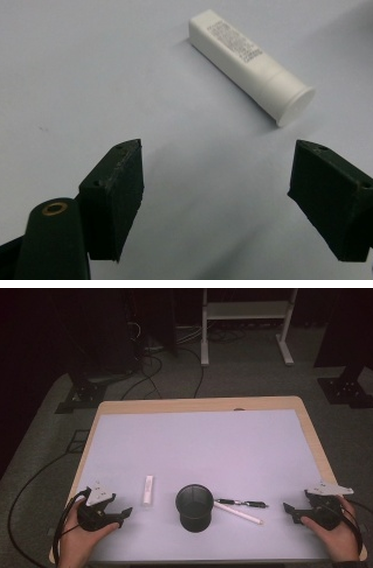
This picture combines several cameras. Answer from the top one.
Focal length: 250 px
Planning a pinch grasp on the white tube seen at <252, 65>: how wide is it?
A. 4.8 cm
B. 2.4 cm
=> B
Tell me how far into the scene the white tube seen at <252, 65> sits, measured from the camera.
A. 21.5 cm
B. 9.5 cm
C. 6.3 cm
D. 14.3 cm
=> D
